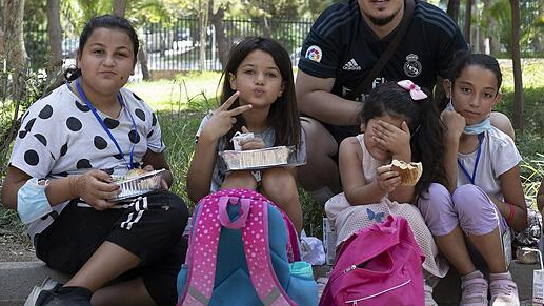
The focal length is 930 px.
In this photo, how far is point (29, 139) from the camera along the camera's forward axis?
388 centimetres

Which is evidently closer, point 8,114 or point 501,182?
point 501,182

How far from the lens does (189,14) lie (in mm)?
39546

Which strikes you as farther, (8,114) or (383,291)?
(8,114)

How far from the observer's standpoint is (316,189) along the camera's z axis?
16.0ft

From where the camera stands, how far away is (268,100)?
13.4 ft

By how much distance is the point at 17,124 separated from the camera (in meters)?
5.50

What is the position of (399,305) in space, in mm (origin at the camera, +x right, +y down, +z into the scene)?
(512, 613, 3731)

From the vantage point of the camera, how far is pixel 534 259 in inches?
172

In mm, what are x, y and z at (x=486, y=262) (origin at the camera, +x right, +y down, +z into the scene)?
(956, 487, 4115)

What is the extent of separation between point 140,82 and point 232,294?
59.0ft

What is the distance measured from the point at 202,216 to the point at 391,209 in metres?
0.87

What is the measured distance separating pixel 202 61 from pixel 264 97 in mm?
28220

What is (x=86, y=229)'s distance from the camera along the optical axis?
153 inches

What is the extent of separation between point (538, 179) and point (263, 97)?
2.63 meters

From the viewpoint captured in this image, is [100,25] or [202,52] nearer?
[100,25]

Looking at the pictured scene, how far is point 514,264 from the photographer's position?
4.38 metres

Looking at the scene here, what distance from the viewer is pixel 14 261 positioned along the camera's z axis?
4.52 m

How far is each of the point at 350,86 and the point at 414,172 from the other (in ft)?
3.67

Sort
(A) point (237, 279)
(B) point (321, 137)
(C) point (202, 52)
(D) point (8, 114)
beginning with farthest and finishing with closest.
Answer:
(C) point (202, 52) → (D) point (8, 114) → (B) point (321, 137) → (A) point (237, 279)

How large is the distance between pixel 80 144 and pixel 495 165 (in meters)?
1.87

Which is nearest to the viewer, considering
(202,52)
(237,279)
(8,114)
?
(237,279)

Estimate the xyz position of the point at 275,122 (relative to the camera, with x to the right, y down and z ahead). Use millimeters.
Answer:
(14, -138, 4200)
